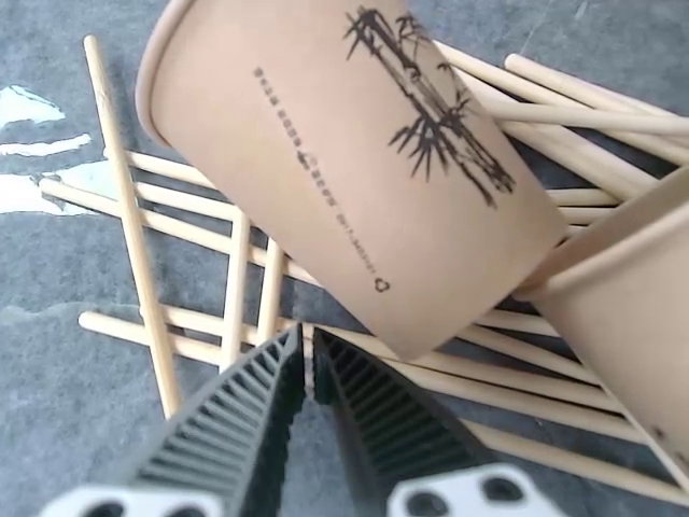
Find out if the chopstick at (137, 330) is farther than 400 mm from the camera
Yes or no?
no
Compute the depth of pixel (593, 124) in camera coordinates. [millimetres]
134 mm, roughly.
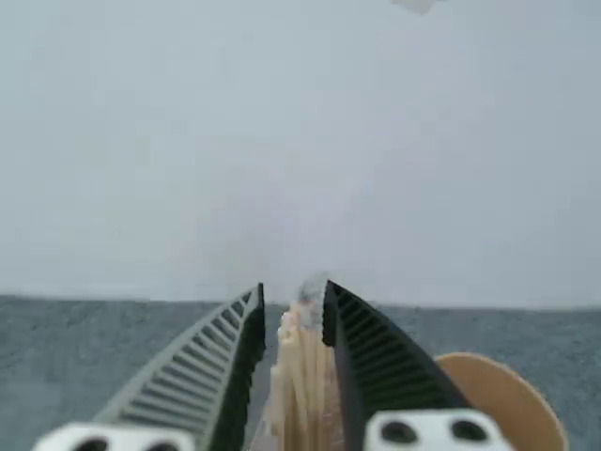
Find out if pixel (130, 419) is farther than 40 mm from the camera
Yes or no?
yes
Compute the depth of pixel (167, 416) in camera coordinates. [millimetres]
80 mm, roughly.
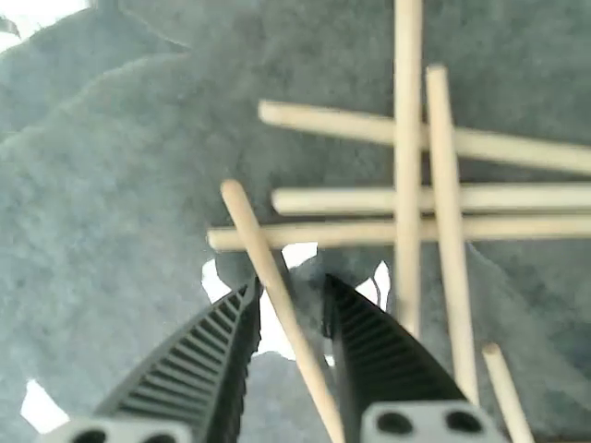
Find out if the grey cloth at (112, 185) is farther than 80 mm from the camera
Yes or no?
yes
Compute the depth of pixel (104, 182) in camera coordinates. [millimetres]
118 mm, roughly.
